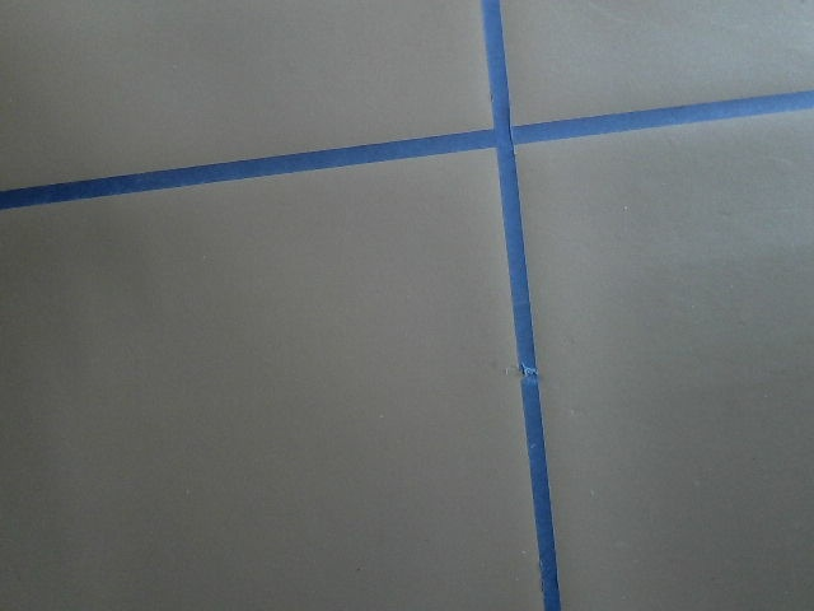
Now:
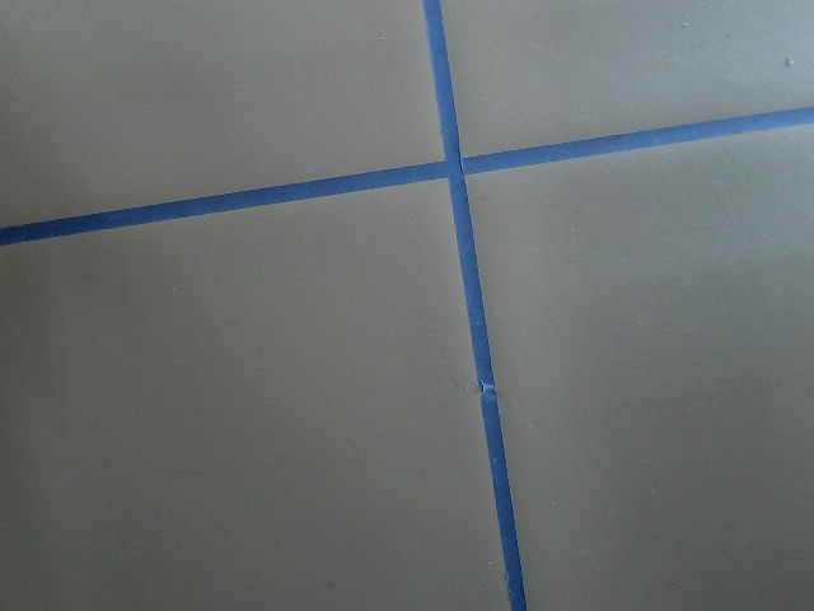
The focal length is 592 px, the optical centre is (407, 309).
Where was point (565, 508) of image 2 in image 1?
[604, 498]
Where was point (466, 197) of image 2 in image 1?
[514, 169]
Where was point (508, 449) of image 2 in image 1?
[547, 436]
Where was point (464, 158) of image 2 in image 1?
[514, 126]
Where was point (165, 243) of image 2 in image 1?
[195, 209]
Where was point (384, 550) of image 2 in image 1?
[415, 535]
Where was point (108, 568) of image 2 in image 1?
[130, 544]
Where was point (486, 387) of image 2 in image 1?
[527, 370]
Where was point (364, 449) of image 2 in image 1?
[397, 431]
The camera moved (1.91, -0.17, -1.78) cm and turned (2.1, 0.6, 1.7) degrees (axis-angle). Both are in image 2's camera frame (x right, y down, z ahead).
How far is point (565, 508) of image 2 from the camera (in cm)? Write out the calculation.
Match in image 1: (604, 498)
Lens distortion: small
Without the rotation = (604, 498) rotated by (-2.1, -0.6, -1.7) degrees = (605, 516)
Parallax in x = 605 - 565 = 40 px
Pixels from centre = 605 - 407 = 198 px
Depth = (focal length * move right - pixels from centre * move ahead) / parallax = (592 * 1.91 - 198 * (-1.78)) / 40 = (1130.72 - (-352.44)) / 40 = 1483.16 / 40 = 37.1 cm
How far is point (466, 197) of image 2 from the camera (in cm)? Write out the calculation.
Match in image 1: (514, 169)
Lens distortion: small
Without the rotation = (514, 169) rotated by (-2.1, -0.6, -1.7) degrees = (503, 189)
Parallax in x = 503 - 466 = 37 px
Pixels from centre = 503 - 407 = 96 px
Depth = (focal length * move right - pixels from centre * move ahead) / parallax = (592 * 1.91 - 96 * (-1.78)) / 37 = (1130.72 - (-170.88)) / 37 = 1301.6 / 37 = 35.2 cm
